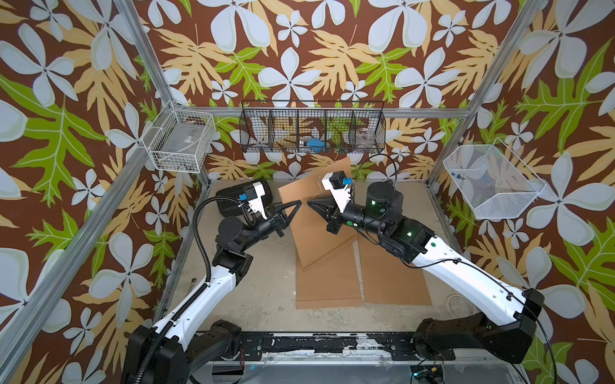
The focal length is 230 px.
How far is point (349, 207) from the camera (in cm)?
55.4
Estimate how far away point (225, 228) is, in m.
0.540
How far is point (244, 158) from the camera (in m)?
1.170
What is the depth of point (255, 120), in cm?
96.3
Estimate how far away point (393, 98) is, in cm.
92.6
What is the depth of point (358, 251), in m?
0.986
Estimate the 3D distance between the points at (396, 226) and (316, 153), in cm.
68.7
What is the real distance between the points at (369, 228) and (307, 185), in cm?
20.7
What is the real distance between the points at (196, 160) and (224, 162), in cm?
40.2
